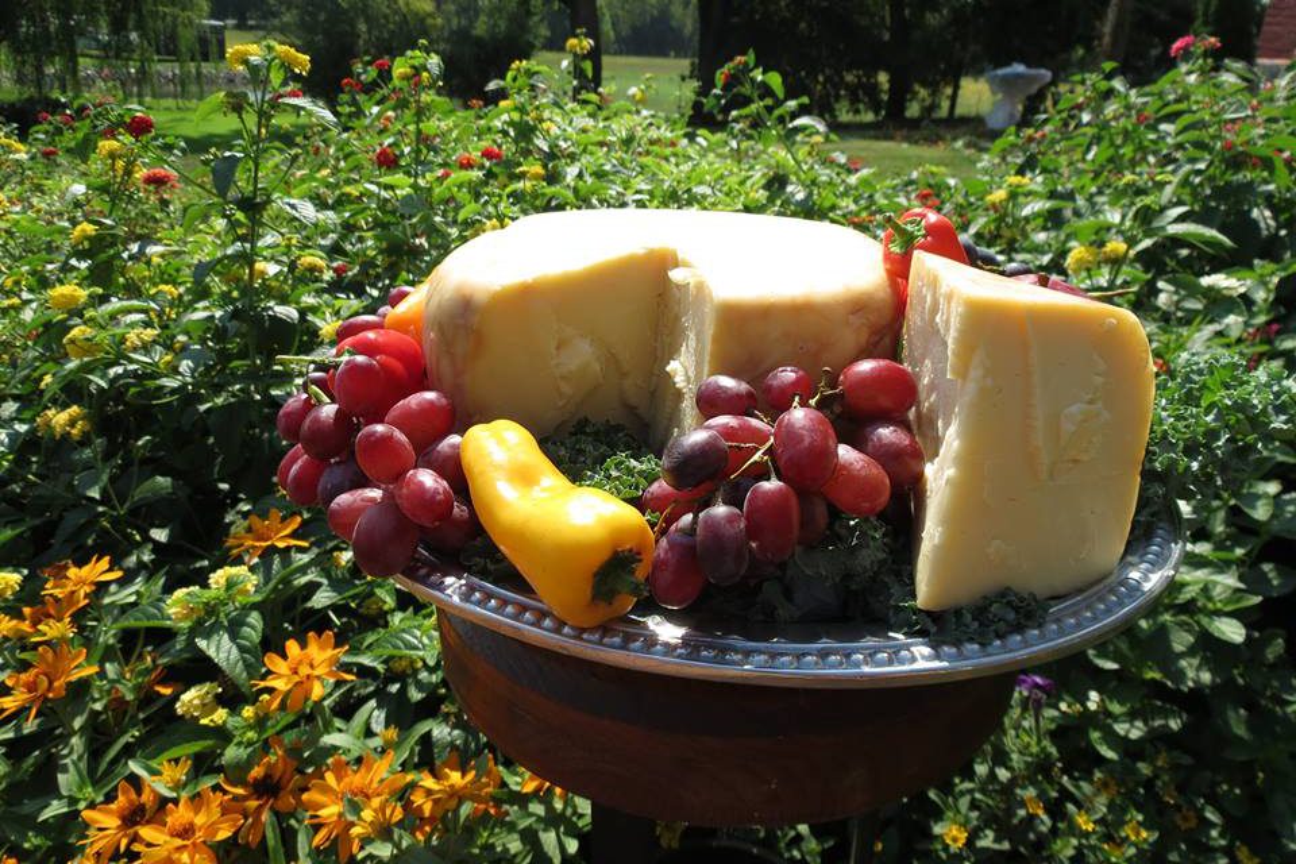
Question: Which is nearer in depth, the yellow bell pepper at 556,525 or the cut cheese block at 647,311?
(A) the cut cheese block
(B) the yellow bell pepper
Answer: B

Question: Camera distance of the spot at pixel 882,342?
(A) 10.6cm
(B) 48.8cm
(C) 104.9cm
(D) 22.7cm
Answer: B

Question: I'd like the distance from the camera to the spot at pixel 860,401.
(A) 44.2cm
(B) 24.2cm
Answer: A

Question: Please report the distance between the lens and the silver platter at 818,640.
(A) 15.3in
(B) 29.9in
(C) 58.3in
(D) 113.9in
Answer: A

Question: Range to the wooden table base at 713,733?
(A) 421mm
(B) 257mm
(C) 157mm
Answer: A

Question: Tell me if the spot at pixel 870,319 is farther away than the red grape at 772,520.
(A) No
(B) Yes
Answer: B

